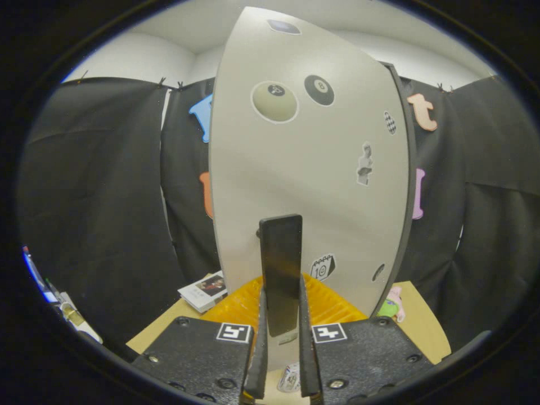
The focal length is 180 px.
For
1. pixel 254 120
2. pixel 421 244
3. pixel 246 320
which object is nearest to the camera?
pixel 246 320

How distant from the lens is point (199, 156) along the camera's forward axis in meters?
0.811

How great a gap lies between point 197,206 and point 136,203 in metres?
0.341

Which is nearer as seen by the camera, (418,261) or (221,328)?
(221,328)

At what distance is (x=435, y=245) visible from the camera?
0.682 meters

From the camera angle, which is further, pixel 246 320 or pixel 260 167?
pixel 260 167

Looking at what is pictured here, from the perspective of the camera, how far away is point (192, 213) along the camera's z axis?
864mm

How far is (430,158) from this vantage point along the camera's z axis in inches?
25.26

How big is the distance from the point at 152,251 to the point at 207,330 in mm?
990

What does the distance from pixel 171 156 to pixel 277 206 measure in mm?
917

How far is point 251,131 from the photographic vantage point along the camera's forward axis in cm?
12.8

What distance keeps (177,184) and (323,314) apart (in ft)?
3.079

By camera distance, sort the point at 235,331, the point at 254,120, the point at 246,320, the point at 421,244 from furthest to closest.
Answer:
the point at 421,244 → the point at 254,120 → the point at 246,320 → the point at 235,331

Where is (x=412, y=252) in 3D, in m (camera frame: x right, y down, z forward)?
(0.746, 0.294, 0.722)

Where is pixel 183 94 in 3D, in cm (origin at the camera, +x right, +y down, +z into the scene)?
(-51.4, -72.2, 80.0)

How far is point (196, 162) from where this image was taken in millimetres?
820

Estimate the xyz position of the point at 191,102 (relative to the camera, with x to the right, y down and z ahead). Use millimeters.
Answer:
(-433, -624, 791)

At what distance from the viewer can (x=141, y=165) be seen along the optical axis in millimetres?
771

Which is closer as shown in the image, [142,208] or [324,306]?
[324,306]

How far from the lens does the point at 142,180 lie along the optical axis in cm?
78.4

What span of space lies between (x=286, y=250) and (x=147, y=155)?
0.998 meters

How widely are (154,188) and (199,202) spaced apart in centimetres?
29.6

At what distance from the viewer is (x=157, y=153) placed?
84.4cm
